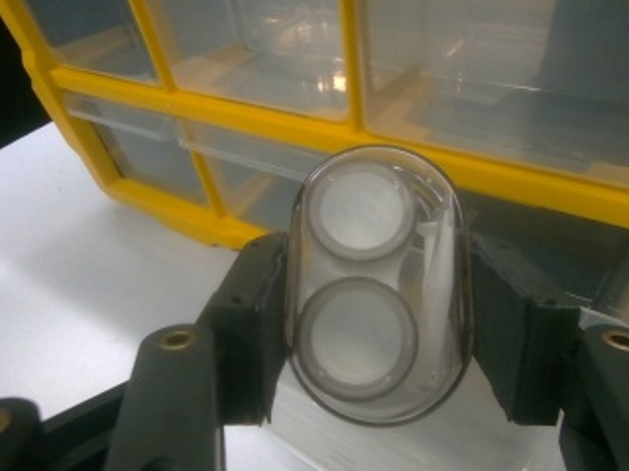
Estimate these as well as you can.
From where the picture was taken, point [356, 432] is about 21.2 cm away.
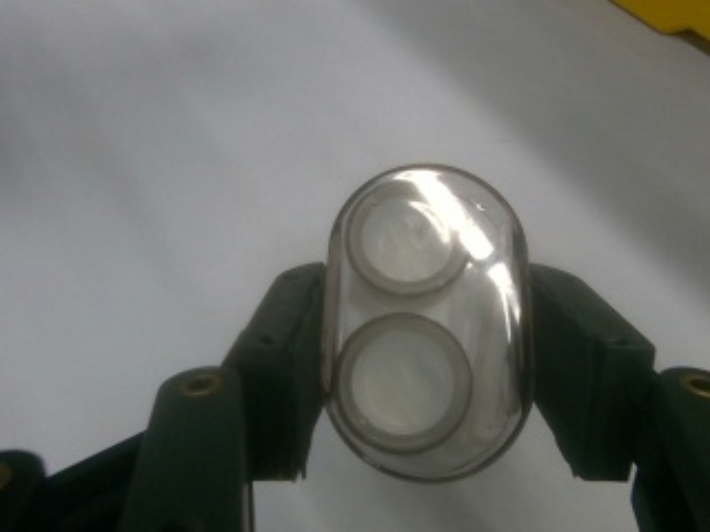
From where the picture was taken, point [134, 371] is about 15.0 cm away.
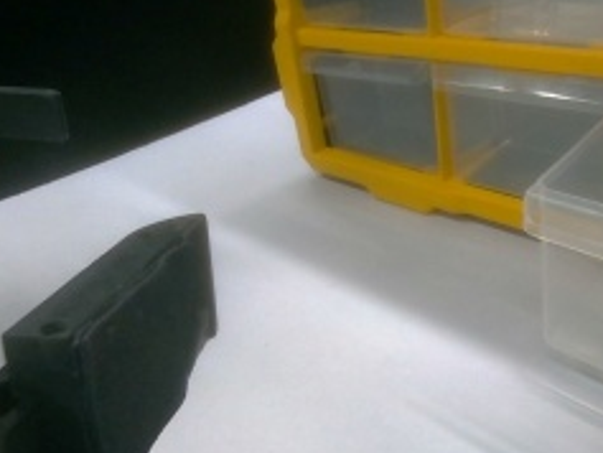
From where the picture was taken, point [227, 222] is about 41.8 cm away.
